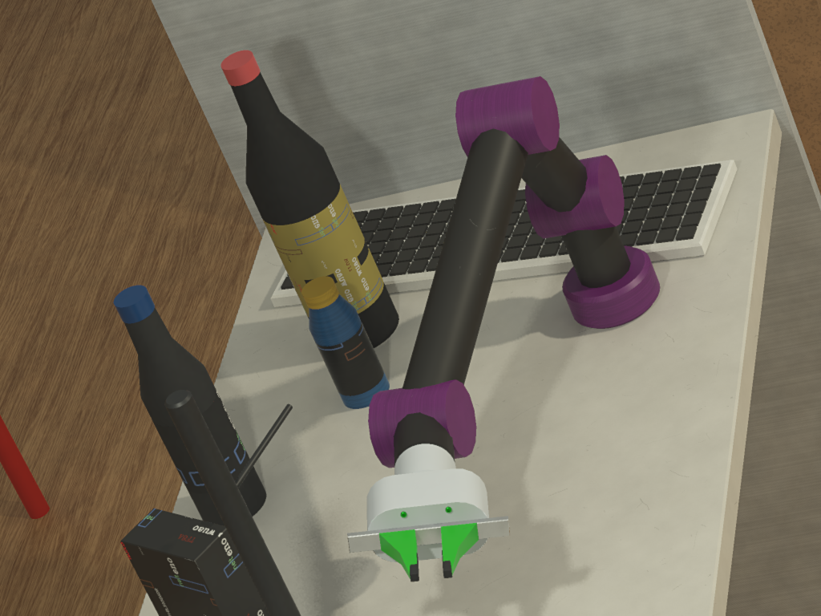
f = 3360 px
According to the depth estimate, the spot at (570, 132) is 3.18 m from the camera.
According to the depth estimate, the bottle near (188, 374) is 2.82 m from the camera.
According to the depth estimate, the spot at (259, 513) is 2.89 m from the camera.
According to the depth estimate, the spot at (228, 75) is 2.91 m from the camera.
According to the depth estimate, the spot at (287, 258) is 2.99 m from the camera.
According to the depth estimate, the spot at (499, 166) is 2.74 m from the camera.
